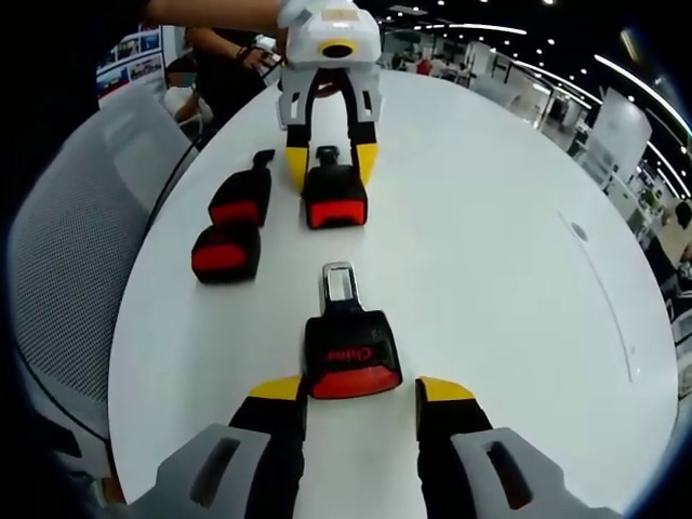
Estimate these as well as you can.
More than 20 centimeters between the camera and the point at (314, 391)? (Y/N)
N
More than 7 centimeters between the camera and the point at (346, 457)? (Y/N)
Y
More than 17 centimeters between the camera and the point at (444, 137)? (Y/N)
Y
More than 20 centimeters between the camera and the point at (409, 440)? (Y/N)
N
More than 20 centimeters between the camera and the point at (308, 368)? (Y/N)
N
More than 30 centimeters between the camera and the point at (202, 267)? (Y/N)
N
